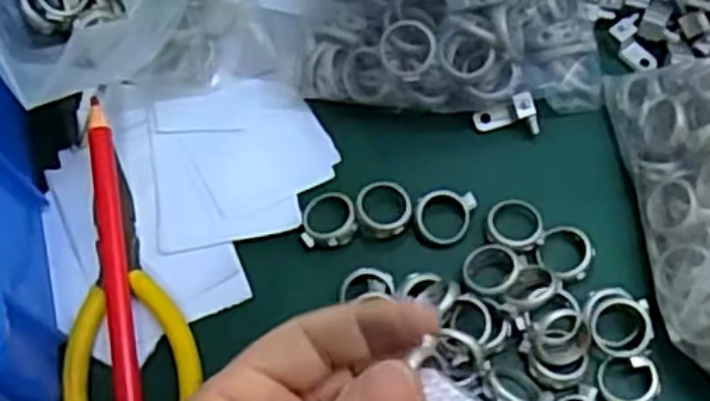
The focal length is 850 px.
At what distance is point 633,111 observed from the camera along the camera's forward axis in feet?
1.076

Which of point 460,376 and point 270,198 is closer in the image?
point 460,376

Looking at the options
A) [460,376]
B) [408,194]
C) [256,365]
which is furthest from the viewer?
[408,194]

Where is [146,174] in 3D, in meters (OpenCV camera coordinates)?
(-0.082, -0.010, 0.336)

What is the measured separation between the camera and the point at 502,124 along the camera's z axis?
0.340 meters

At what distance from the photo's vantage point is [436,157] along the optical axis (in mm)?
335

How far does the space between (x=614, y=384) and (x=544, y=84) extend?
0.117m

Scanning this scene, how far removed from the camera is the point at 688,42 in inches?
13.63

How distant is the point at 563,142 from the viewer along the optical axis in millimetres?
342

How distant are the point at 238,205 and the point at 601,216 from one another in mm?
140

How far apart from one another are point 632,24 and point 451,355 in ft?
0.521

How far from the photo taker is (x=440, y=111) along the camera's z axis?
339 millimetres

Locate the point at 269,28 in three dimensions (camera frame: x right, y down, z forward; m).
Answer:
(-0.036, -0.072, 0.358)

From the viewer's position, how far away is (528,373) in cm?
29.9

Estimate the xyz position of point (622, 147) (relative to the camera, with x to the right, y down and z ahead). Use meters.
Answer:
(0.104, -0.021, 0.330)

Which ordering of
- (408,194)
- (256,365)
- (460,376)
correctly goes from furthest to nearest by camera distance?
1. (408,194)
2. (460,376)
3. (256,365)

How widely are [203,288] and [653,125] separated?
0.181 m

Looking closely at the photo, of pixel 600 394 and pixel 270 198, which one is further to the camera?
pixel 270 198

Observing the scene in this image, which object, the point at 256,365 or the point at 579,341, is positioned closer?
the point at 256,365

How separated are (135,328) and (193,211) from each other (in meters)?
0.049

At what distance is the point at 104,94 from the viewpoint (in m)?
0.355

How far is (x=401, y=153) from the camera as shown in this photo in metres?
0.337

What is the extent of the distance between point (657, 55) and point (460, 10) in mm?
90
